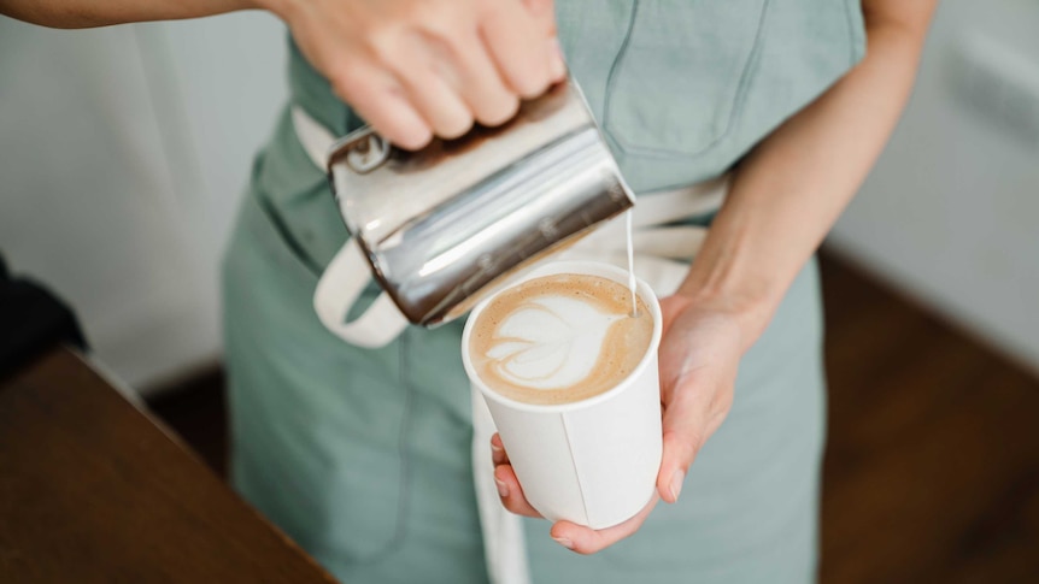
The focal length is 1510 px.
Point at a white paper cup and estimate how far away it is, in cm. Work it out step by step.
Pixel: (585, 432)
Edge pixels: (575, 261), (590, 526)
Apparent size = sqrt((590 - 575)^2 + (526 - 261)^2) = 265 px
Physical size ≈ 12.0 cm
Distance from the camera = focal length * physical size / apparent size = 1510 * 12.0 / 265 = 68.4 cm
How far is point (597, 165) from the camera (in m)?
0.636
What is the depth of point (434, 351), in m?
0.821
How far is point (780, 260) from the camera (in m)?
0.793
